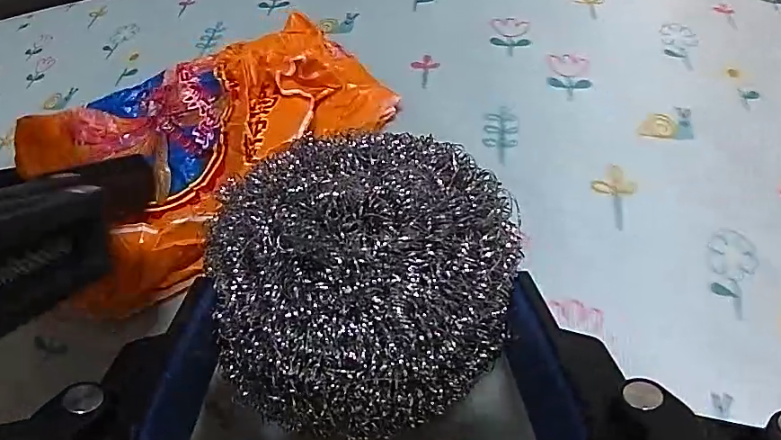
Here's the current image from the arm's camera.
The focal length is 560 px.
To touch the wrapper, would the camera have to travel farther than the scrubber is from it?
Yes
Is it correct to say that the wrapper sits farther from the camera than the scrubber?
Yes
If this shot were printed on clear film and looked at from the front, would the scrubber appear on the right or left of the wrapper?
Right
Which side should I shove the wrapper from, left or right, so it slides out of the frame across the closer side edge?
Right
